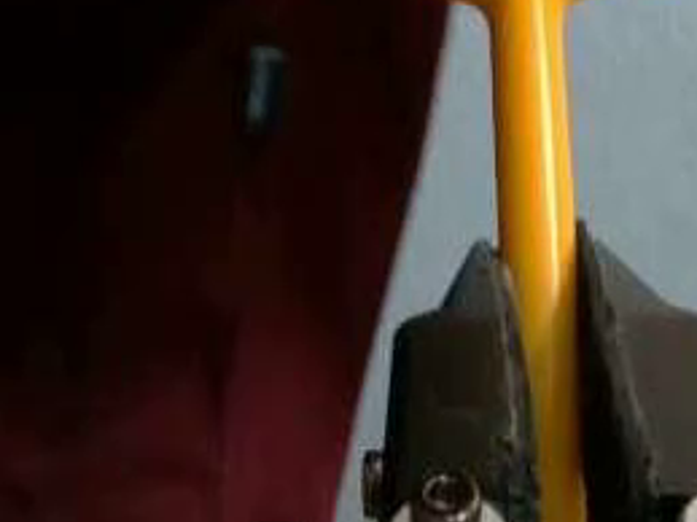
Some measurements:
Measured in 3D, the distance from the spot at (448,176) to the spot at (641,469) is 0.40 metres.
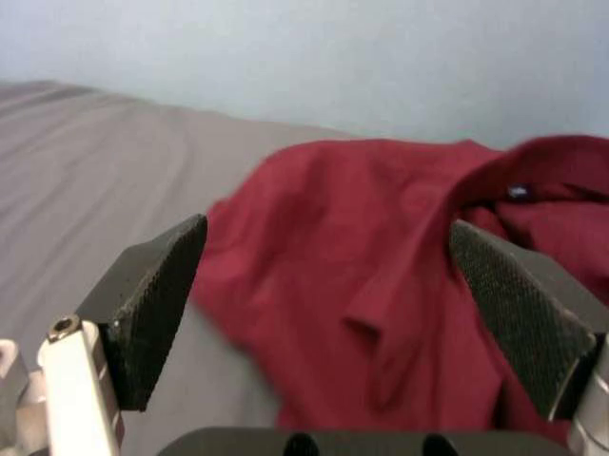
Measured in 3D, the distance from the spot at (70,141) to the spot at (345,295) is 0.42 metres.
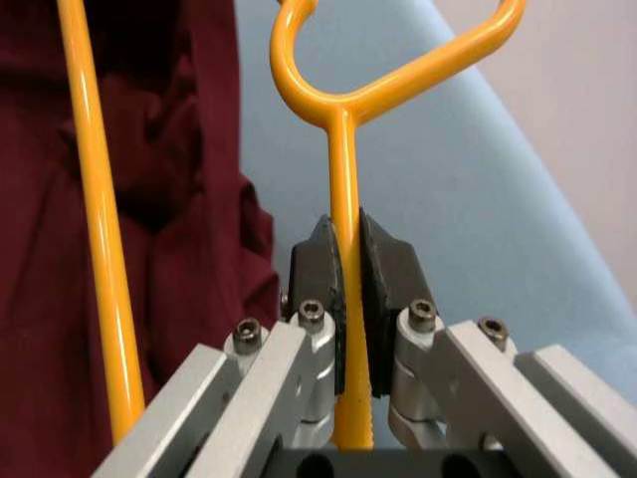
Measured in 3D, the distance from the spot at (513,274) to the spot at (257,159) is 0.43 metres.
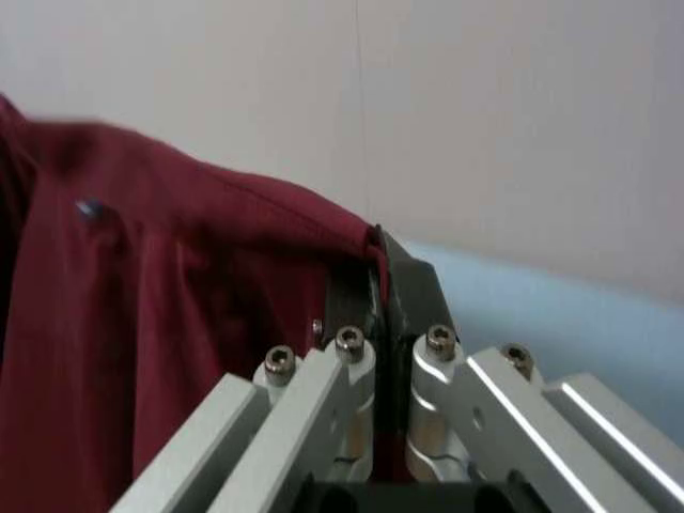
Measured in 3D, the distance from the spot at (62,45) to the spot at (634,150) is 1.52 metres.
